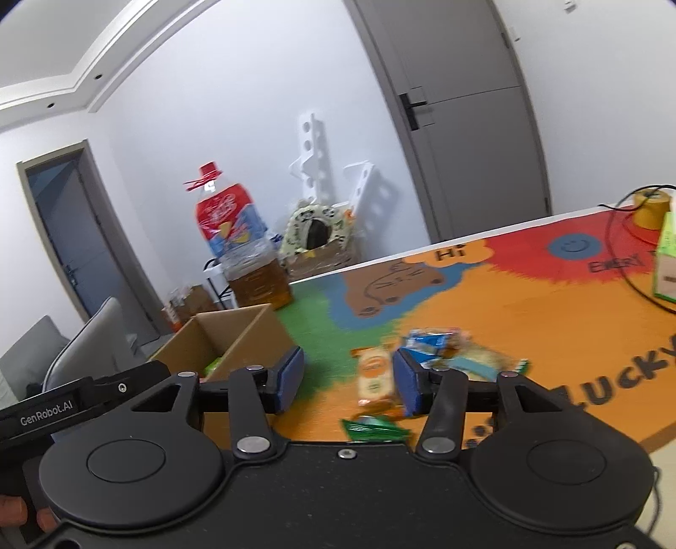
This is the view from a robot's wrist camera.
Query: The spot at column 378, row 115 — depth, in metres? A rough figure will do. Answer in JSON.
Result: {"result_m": 1.7}
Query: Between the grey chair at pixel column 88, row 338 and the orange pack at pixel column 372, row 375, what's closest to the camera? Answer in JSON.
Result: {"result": "orange pack"}
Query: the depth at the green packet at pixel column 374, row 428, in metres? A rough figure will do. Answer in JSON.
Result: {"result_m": 0.2}
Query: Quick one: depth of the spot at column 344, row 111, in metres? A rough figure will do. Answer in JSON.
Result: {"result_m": 1.7}
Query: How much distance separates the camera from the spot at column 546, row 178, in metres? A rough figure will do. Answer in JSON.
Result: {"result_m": 1.6}
